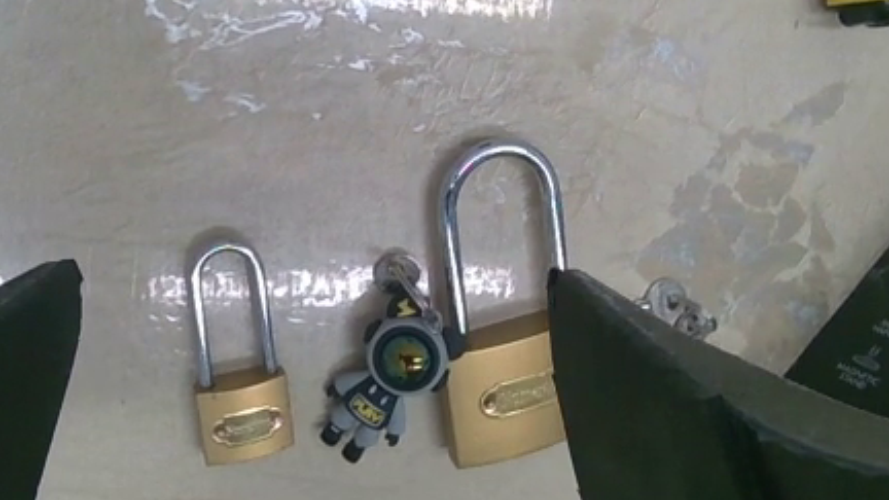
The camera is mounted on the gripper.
required jaw opening for the medium padlock seen at 243,404 (centimeters): 2.4
true length of the medium padlock seen at 243,404 (centimeters): 7.3
viewer distance to the medium padlock seen at 243,404 (centimeters): 25.6
